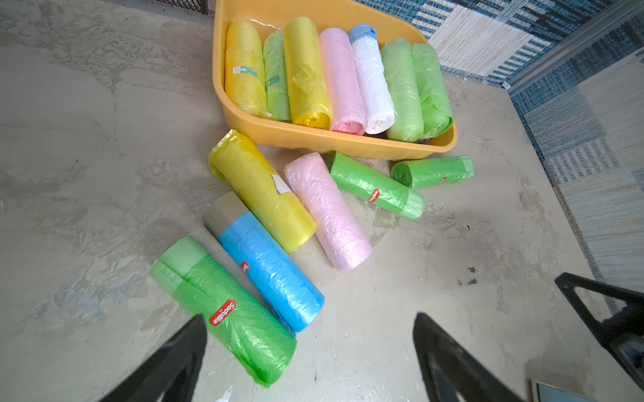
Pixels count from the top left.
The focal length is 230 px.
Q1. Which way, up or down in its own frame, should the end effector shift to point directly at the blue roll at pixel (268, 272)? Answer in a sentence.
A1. In the tool frame, the vertical direction toward the blue roll at pixel (268, 272) is down.

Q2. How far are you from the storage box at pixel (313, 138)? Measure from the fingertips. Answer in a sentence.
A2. It's 19.7 centimetres.

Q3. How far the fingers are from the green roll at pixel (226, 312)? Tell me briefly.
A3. Roughly 13.1 centimetres.

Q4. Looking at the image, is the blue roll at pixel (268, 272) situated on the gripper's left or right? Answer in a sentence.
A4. It's left for the blue roll at pixel (268, 272).

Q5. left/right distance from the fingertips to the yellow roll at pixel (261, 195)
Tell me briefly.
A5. Estimate: 5.3 centimetres left.

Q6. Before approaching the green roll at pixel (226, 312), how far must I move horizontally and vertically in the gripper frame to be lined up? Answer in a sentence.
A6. It's 7.3 centimetres left and 8.5 centimetres down in the gripper's frame.

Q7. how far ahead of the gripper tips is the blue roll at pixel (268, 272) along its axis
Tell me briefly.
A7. Approximately 10.0 centimetres.

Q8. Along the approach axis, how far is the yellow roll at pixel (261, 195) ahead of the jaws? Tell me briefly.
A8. Roughly 14.9 centimetres ahead of the tips.

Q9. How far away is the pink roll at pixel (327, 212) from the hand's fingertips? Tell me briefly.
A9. Estimated at 16.5 centimetres.

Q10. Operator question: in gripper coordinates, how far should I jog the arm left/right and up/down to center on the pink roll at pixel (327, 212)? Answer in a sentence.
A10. The sideways and vertical offset from the gripper's axis to the pink roll at pixel (327, 212) is 1.8 centimetres right and 4.4 centimetres down.

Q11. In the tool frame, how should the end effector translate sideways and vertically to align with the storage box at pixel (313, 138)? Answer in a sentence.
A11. Shift 0.3 centimetres right and 2.5 centimetres up.

